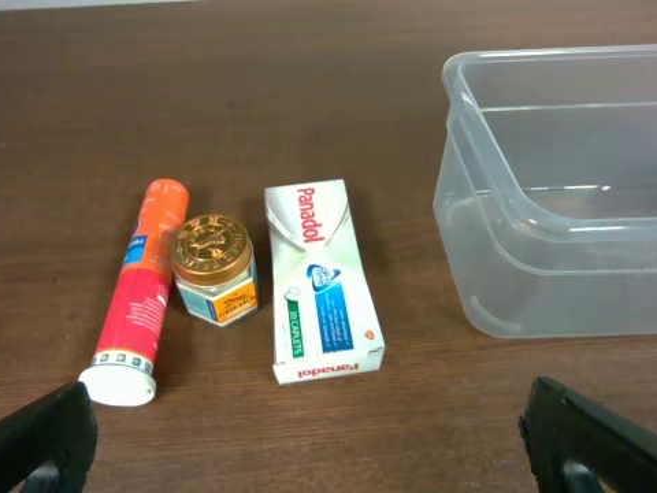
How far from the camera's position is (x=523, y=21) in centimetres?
50.4

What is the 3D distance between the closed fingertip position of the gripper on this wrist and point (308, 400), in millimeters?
134

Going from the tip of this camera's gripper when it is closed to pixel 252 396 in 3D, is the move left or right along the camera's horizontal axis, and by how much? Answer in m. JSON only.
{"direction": "left", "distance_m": 0.035}

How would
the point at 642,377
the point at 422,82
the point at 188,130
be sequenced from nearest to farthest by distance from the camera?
the point at 642,377 → the point at 188,130 → the point at 422,82

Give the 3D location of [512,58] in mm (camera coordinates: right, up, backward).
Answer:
(99, 102, -242)

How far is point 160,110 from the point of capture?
0.385 meters

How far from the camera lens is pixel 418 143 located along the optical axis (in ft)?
1.170

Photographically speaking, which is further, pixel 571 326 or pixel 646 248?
pixel 571 326

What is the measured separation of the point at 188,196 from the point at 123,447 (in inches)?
5.98

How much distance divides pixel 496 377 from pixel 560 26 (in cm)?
43.9

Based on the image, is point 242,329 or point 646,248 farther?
point 242,329

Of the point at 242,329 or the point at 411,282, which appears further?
the point at 411,282

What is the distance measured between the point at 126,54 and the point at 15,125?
0.138 m

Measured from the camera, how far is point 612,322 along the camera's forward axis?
0.235 metres

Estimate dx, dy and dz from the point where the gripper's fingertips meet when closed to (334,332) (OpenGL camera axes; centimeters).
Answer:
(0.7, -0.6, -11.5)

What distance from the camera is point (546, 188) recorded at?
1.045 ft

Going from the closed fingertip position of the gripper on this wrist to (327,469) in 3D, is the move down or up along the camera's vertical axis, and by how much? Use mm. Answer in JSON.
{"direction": "down", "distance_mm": 67}

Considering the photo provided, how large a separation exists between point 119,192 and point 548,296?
0.284 meters

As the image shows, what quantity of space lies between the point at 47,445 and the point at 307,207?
0.646 feet

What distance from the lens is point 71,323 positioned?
24.7cm

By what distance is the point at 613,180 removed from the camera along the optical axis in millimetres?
315

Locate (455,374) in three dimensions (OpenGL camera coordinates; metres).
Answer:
(0.065, -0.066, -0.232)

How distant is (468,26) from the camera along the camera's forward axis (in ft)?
1.620

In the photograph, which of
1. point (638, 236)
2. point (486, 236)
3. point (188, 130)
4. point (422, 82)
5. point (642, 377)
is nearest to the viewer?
point (638, 236)

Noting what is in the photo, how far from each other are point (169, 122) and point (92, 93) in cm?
9.4

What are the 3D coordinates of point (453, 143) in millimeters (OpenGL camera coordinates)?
(65, 54, -235)

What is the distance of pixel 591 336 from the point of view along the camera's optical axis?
0.247 m
